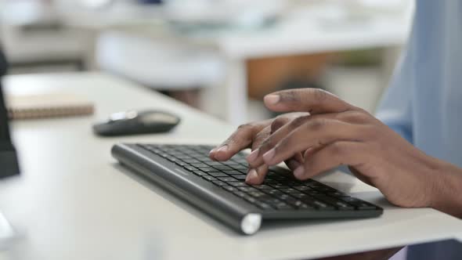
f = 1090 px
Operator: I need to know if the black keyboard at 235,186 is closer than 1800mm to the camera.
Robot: Yes.
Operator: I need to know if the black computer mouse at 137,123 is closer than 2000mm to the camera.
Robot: Yes.
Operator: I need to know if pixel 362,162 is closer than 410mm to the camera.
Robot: No.
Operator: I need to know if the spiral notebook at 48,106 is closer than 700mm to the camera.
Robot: No.
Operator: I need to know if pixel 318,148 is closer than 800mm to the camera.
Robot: No.
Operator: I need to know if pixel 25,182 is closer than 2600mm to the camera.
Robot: Yes.
